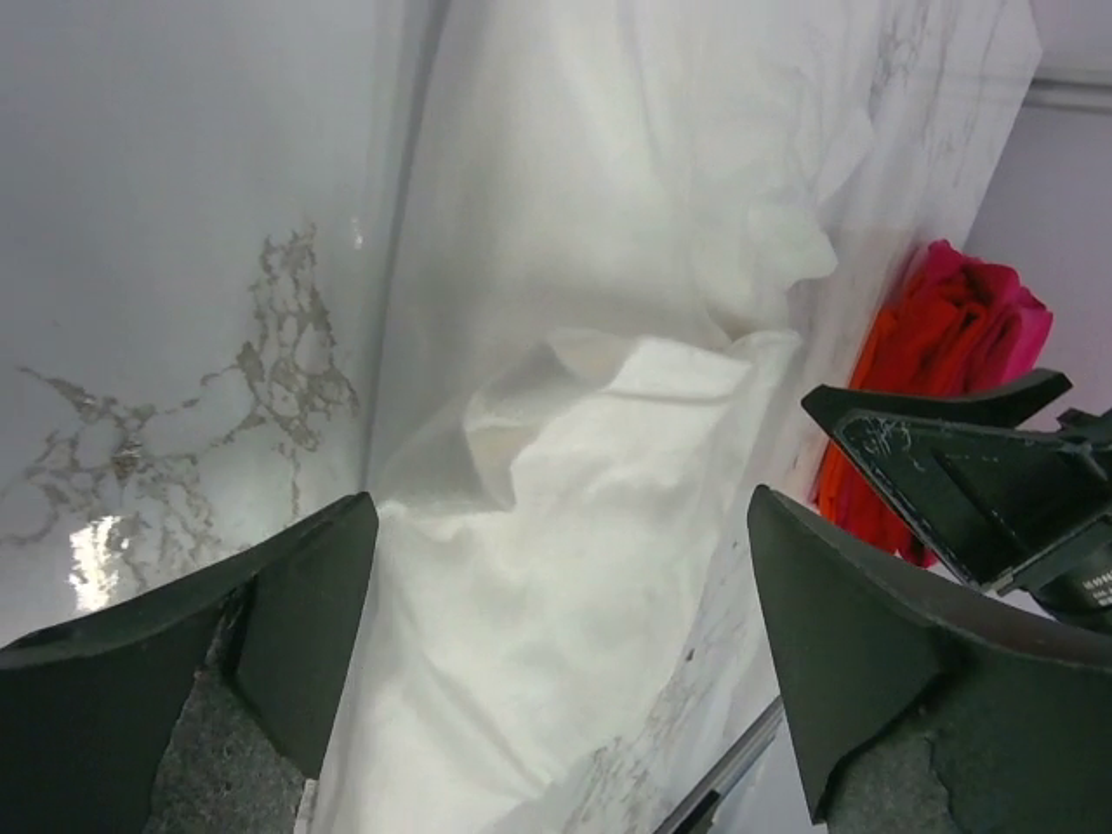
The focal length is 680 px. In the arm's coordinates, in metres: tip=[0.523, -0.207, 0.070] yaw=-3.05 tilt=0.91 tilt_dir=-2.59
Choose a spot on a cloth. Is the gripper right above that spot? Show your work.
Cloth: pixel (963, 330)
Spot straight below the gripper: (478, 462)
Gap right in the image ≈ 0.407 m
Gap up in the image ≈ -0.087 m (as if seen from straight overhead; perspective puts the point's pixel above the landing spot)
Image right, in the arm's axes = (cos(yaw), sin(yaw)) = (cos(-3.05), sin(-3.05)) = (-0.996, -0.091)
Image up, in the arm's axes = (-sin(yaw), cos(yaw)) = (0.091, -0.996)
Move = gap right · image right + gap up · image up = 0.407 · (-0.996, -0.091) + (-0.087) · (0.091, -0.996) = (-0.413, 0.050) m
Goal = tip + move = (0.523, -0.207) + (-0.413, 0.050) = (0.110, -0.157) m
Distance to move = √((-0.413)² + 0.050²) = 0.416 m
Lined up (within 0.02 m)? 0.416 ≥ 0.02, so no
